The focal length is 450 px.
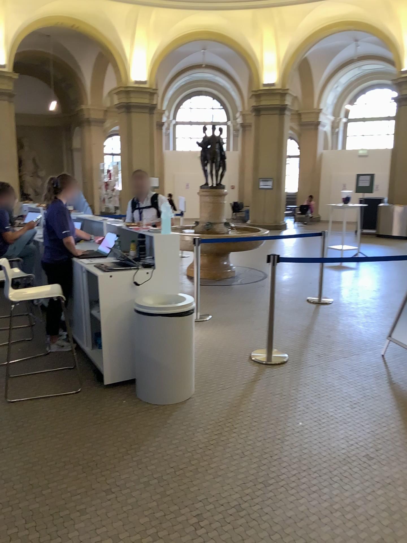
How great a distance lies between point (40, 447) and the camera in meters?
2.68

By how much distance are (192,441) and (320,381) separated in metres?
1.32

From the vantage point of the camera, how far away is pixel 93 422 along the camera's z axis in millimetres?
2982

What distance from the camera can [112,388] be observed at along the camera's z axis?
11.5 feet

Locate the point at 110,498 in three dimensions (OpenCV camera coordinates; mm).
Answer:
(-473, 1147, 2262)

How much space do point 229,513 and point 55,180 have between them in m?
3.09

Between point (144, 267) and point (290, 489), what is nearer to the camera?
point (290, 489)

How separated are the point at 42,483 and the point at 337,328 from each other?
343 centimetres

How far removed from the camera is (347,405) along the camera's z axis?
324 cm

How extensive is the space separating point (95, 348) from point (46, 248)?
1.01m

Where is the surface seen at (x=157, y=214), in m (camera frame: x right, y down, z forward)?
(-0.51, -0.60, 4.82)

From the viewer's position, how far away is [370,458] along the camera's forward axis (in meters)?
2.62

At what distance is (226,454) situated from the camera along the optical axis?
2.65 metres

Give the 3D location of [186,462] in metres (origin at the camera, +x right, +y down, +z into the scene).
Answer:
(-0.10, 1.09, 2.56)

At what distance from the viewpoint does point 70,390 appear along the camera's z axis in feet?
11.3

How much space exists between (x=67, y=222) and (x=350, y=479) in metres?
3.04

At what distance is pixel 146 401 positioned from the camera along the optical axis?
3248 mm

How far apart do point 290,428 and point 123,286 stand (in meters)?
1.58

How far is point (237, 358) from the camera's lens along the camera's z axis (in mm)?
4094
